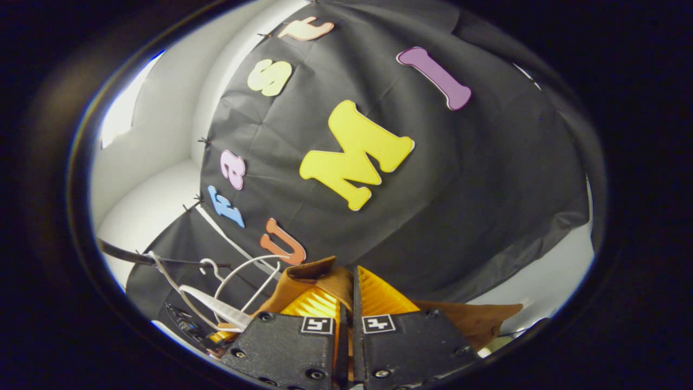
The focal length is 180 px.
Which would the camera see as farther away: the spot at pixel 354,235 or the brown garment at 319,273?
spot at pixel 354,235
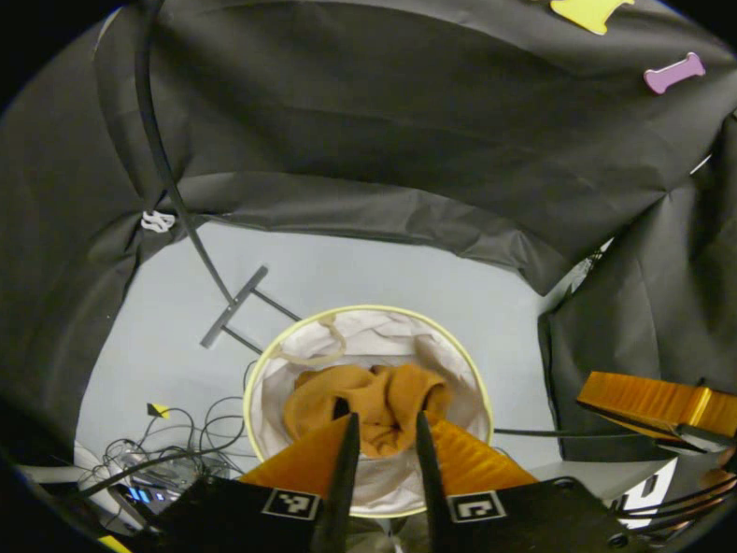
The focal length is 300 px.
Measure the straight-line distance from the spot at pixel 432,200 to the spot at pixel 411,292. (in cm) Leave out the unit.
39.1
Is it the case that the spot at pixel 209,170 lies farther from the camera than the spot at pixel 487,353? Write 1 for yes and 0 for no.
0
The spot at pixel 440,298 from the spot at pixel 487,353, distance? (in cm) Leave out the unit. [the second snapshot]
27.8
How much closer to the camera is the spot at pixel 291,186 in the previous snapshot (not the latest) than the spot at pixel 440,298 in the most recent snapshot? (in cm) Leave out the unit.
36.1
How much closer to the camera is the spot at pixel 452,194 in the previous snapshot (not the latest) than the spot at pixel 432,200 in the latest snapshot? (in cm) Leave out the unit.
21.3
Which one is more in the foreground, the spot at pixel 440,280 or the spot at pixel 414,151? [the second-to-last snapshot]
spot at pixel 414,151
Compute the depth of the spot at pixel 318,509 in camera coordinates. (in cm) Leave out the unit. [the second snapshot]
5.9
